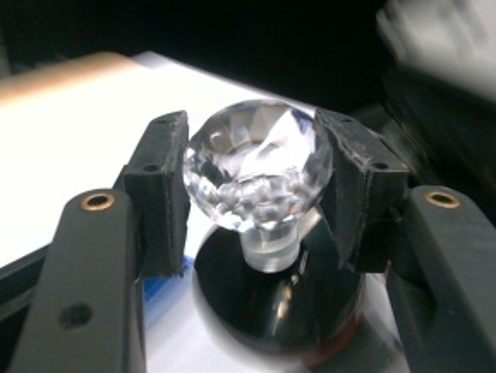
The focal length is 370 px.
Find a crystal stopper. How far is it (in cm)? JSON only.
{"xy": [258, 158], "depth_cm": 9.0}
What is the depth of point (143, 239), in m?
0.082
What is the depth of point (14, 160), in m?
0.370
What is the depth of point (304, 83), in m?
1.045
